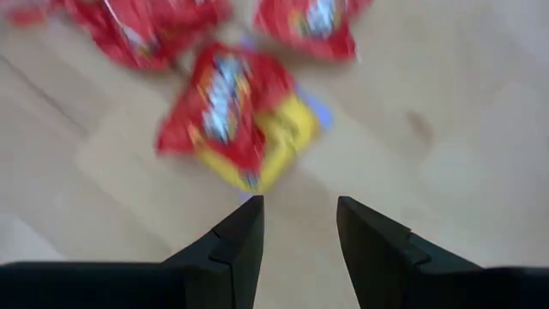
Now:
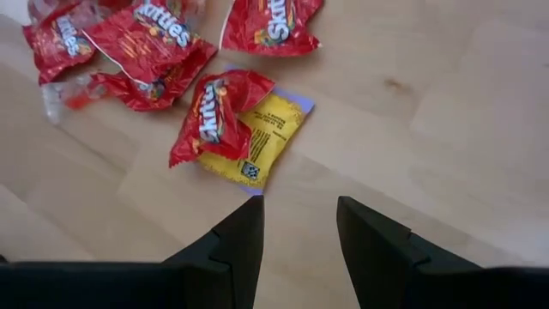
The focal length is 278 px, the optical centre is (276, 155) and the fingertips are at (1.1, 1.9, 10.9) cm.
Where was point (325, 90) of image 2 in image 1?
[346, 105]
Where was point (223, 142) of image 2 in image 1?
[233, 147]
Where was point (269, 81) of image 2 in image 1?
[290, 76]
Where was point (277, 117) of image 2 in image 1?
[292, 124]
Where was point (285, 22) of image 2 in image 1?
[329, 15]
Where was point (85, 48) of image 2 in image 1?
out of view
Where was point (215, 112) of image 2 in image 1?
[228, 104]
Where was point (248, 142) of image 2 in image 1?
[259, 152]
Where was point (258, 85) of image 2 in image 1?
[281, 82]
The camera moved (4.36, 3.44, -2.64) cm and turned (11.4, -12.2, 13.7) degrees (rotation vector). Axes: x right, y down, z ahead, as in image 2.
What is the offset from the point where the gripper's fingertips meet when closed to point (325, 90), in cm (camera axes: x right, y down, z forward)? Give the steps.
In image 1: (346, 105)
Lens distortion: small
With the camera's turn undone = (346, 105) rotated by (-11.4, 12.2, -13.7) degrees = (402, 136)
Shift in x = 402 - 325 = 77 px
Pixels from centre = 402 - 276 = 126 px
Depth = (focal length × move right - pixels from centre × move ahead) / shift = (278 × 4.36 - 126 × (-2.64)) / 77 = (1212.08 - (-332.64)) / 77 = 1544.72 / 77 = 20.1 cm
Right of the camera = (x - centre x) × depth / focal length = (325 - 276) × 20.1 / 278 = 3.5 cm
Down from the camera = (y - centre y) × depth / focal length = (90 - 155) × 20.1 / 278 = -4.7 cm
From the fingertips = (right, down, depth) - fingertips = (3.5, -4.7, 20.1) - (1.1, 1.9, 10.9) = (2.4, -6.6, 9.2) cm
Would closing now pinch that exact spot? no
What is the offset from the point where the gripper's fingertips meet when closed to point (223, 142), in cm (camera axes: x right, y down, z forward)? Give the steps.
In image 1: (233, 147)
Lens distortion: small
With the camera's turn undone = (233, 147) rotated by (-11.4, 12.2, -13.7) degrees = (298, 206)
Shift in x = 298 - 223 = 75 px
Pixels from centre = 298 - 276 = 22 px
Depth = (focal length × move right - pixels from centre × move ahead) / shift = (278 × 4.36 - 22 × (-2.64)) / 75 = (1212.08 - (-58.08)) / 75 = 1270.16 / 75 = 16.9 cm
Right of the camera = (x - centre x) × depth / focal length = (223 - 276) × 16.9 / 278 = -3.2 cm
Down from the camera = (y - centre y) × depth / focal length = (142 - 155) × 16.9 / 278 = -0.8 cm
From the fingertips = (right, down, depth) - fingertips = (-3.2, -0.8, 16.9) - (1.1, 1.9, 10.9) = (-4.3, -2.7, 6.0) cm
Would closing now pinch that exact spot? no
